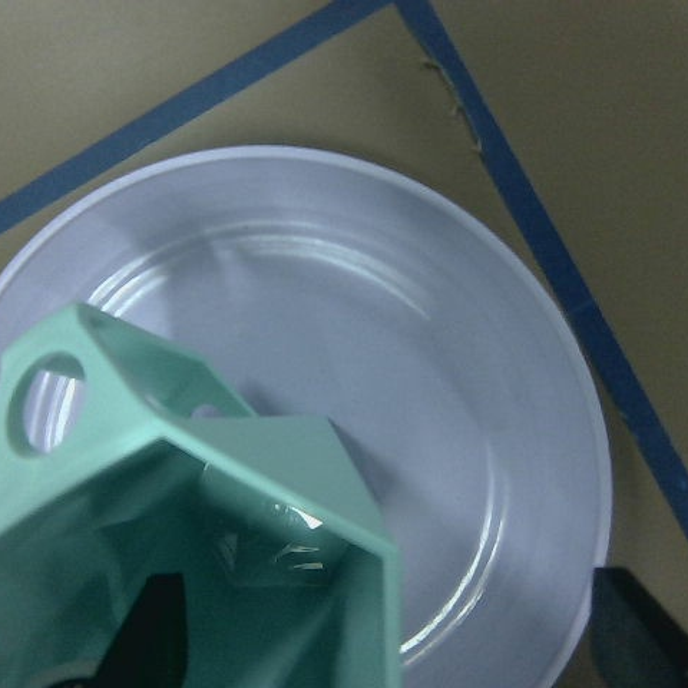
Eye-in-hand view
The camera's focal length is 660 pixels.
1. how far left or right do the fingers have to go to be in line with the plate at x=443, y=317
Close to 2.1 centimeters right.
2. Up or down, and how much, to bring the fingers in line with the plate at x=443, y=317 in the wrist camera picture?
6.1 centimeters up relative to the gripper axis.
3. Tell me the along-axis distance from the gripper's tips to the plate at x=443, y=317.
It's 4.9 centimeters.
